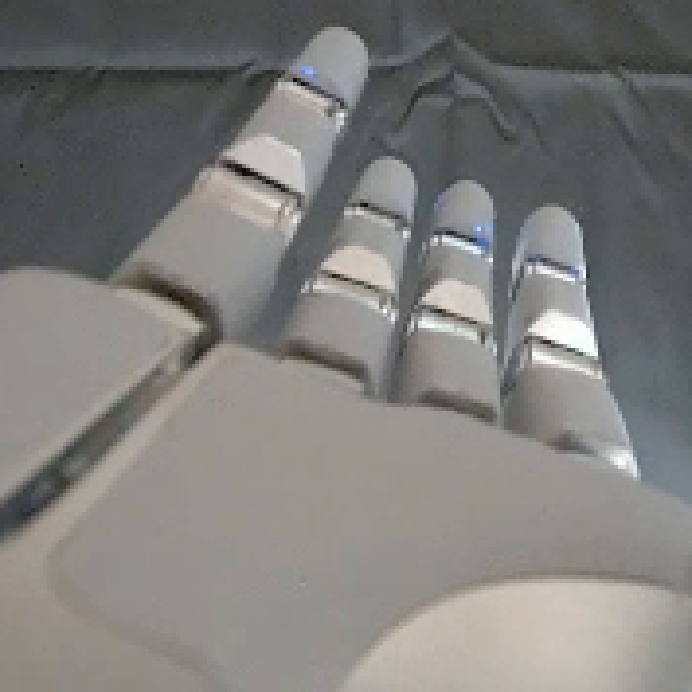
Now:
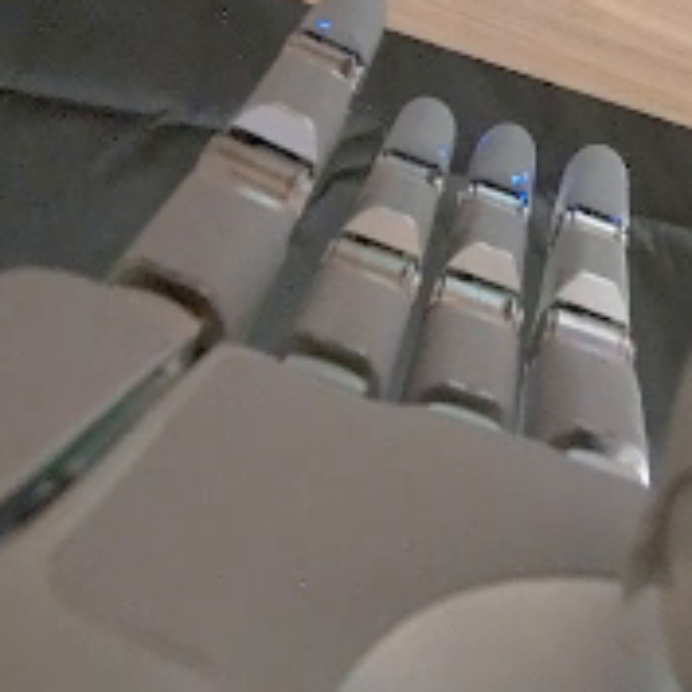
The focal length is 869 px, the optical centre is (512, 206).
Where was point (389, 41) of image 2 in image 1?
out of view
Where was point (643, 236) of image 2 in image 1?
out of view
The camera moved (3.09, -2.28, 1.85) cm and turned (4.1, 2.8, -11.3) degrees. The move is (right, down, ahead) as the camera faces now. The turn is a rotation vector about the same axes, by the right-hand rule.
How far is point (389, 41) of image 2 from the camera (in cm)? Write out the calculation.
In image 1: out of view, so can't triangulate
Depth ≈ 52.7 cm
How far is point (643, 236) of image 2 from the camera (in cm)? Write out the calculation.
In image 1: out of view, so can't triangulate
Depth ≈ 62.1 cm
